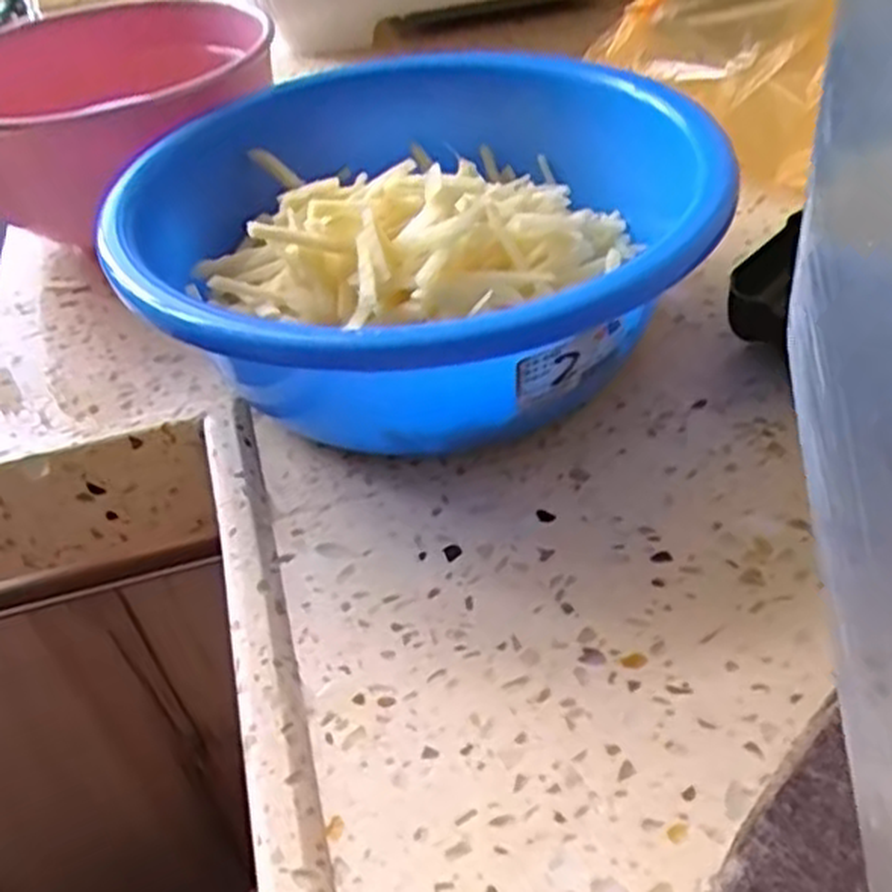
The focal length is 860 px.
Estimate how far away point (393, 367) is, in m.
0.28
